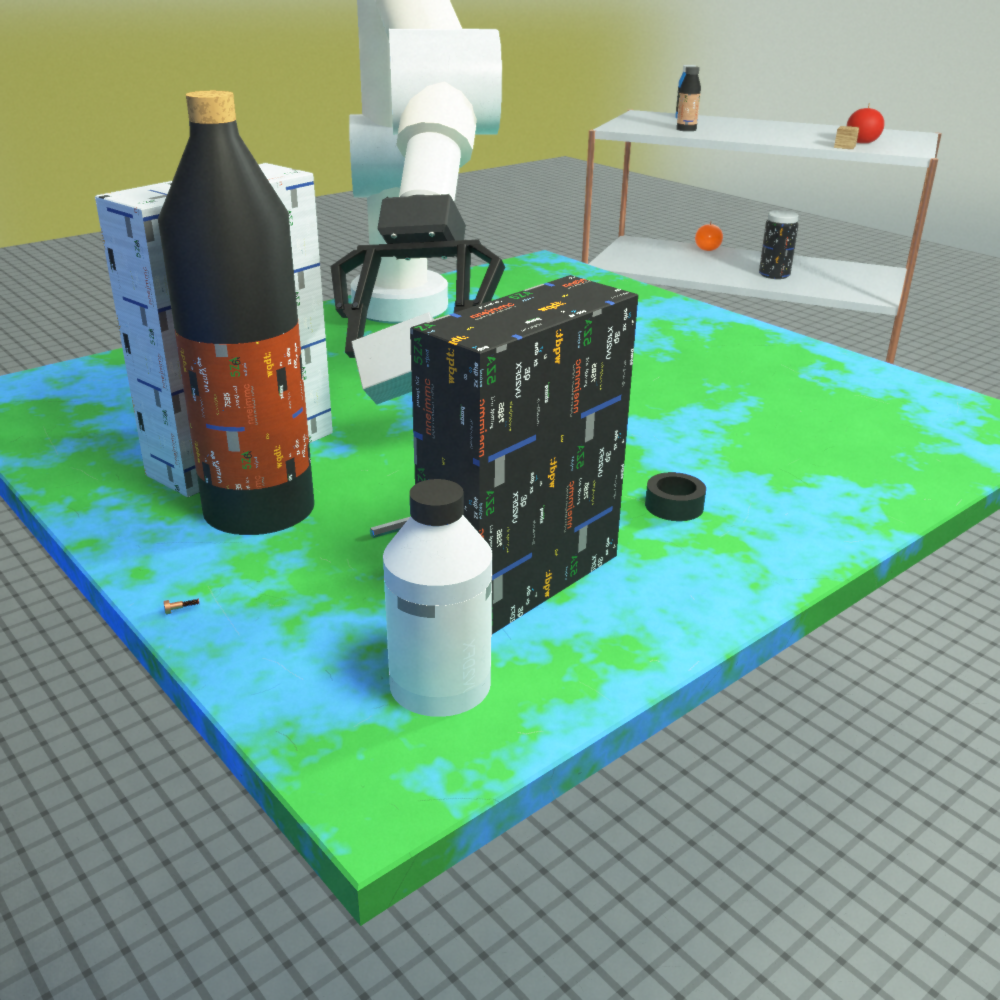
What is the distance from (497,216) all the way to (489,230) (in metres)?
0.29

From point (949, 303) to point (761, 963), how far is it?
3428 millimetres

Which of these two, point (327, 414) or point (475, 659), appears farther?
point (327, 414)

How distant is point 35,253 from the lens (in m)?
4.66

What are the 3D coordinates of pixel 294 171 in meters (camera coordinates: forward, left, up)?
(0.821, 0.167, 0.267)

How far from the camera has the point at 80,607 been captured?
2274 mm

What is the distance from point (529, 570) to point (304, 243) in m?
0.35

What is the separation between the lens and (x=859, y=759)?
189.0cm

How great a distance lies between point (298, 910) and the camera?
1585mm

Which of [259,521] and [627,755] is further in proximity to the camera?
[627,755]

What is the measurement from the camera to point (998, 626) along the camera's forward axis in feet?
7.41

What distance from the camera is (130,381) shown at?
811 mm

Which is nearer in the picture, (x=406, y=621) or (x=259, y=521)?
(x=406, y=621)

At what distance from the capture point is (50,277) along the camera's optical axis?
14.284 feet

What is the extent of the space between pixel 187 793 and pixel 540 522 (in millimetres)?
1367

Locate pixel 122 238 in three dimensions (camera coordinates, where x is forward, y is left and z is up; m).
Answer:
(0.739, 0.276, 0.191)

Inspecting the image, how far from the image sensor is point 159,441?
0.82 meters
